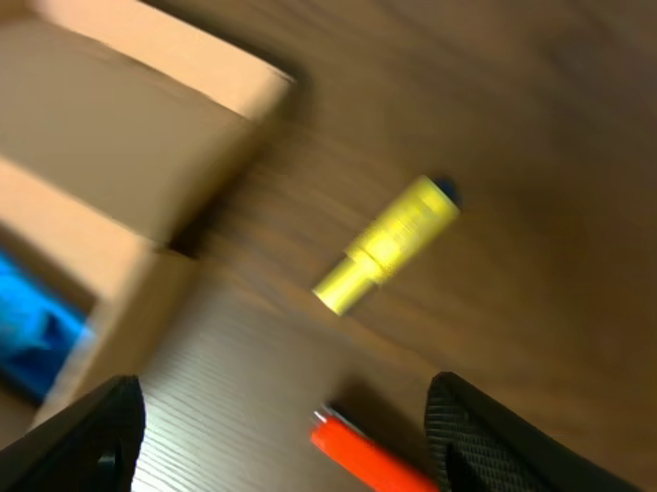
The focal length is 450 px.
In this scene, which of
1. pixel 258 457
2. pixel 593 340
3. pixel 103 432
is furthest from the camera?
pixel 593 340

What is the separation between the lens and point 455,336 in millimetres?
311

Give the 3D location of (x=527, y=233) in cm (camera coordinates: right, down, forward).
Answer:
(13.6, -0.9, 32.1)

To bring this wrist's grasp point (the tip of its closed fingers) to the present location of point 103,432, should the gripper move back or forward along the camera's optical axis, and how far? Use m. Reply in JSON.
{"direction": "back", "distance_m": 0.021}

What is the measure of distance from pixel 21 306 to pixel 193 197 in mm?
142

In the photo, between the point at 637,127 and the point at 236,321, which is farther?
the point at 637,127

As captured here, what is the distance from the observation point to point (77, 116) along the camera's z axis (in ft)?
0.791

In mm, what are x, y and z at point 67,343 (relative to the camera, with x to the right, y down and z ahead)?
(-168, 63, 271)

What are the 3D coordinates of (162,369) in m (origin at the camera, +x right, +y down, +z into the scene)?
(-0.115, 0.085, 0.296)

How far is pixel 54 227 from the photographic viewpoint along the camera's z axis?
29.8 centimetres

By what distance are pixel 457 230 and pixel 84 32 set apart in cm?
29.8

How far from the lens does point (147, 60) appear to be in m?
0.297

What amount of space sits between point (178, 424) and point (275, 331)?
9.1 centimetres

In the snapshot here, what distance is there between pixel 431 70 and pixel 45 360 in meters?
0.331

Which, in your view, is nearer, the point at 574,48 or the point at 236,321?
the point at 236,321

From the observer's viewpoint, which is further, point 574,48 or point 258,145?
point 574,48

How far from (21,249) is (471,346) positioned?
12.69 inches

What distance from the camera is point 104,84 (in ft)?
0.886

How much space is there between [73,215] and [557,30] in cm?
37.5

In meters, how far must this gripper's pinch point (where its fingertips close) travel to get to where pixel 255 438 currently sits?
0.226

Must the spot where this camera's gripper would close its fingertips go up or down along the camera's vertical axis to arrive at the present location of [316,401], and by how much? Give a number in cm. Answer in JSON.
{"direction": "down", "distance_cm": 7.0}

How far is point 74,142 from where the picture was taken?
0.228 m

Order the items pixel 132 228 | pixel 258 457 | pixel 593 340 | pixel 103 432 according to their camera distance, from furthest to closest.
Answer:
pixel 593 340 → pixel 258 457 → pixel 132 228 → pixel 103 432

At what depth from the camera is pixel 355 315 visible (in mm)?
308

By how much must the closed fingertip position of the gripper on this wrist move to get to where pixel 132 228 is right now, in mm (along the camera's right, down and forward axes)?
(-84, -43, 110)

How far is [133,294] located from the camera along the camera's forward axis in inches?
8.13

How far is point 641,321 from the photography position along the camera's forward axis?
1.052 ft
